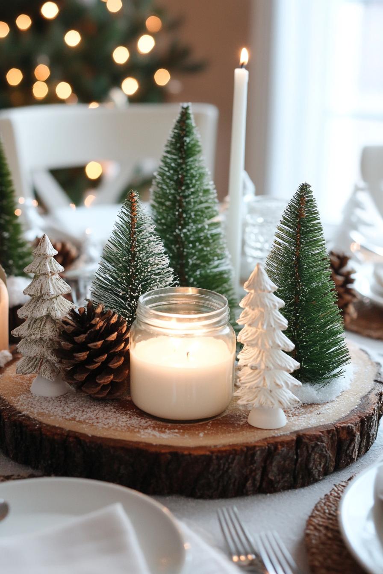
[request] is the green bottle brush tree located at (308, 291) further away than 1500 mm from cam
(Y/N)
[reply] N
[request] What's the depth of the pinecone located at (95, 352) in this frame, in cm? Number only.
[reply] 77.7
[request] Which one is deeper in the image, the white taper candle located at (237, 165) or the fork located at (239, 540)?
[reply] white taper candle
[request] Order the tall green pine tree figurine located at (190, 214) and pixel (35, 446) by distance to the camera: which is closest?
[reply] pixel (35, 446)
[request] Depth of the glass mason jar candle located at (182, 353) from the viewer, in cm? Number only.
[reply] 76.2
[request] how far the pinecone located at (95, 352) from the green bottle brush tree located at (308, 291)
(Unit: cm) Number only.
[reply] 17.9
